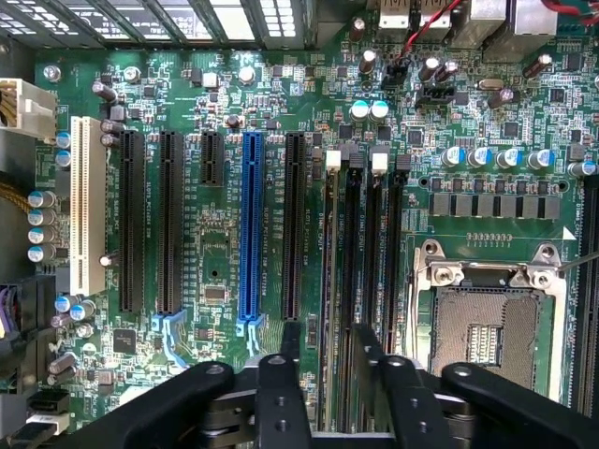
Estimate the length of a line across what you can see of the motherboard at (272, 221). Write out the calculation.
Real span ≈ 27.1 cm
Edges: (30, 220), (582, 224)
Span in the image = √((582 − 30)² + (224 − 220)²) = 552 px
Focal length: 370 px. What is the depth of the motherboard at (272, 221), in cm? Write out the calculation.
Depth = focal length × real span ÷ span in the image = 370 × 27.1 ÷ 552 = 18.2 cm
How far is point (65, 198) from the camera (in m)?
0.187
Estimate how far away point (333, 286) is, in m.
0.183
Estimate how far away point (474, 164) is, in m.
0.175
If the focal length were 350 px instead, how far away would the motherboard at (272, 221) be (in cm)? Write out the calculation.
Depth = focal length × real span ÷ span in the image = 350 × 27.1 ÷ 552 = 17.2 cm
